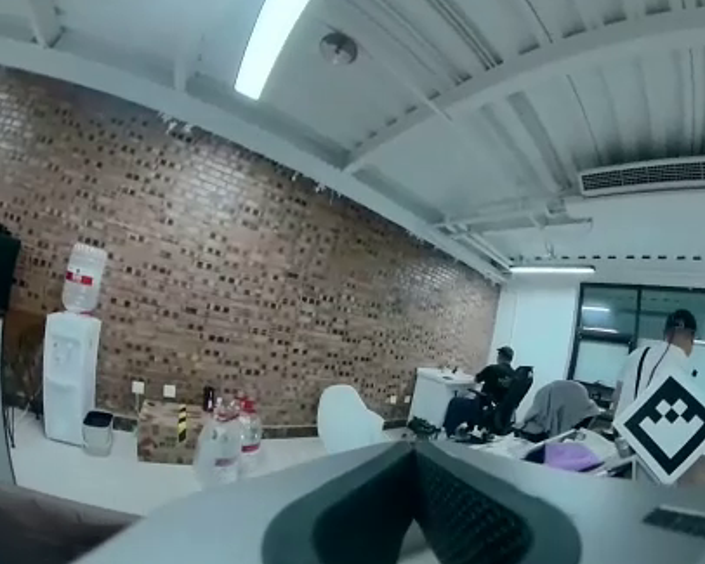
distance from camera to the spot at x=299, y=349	275.4 centimeters
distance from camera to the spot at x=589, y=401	155.4 centimeters
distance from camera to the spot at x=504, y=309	474.2 centimeters
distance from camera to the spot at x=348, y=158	295.5 centimeters
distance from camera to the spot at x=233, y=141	240.5 centimeters
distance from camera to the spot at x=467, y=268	430.7 centimeters
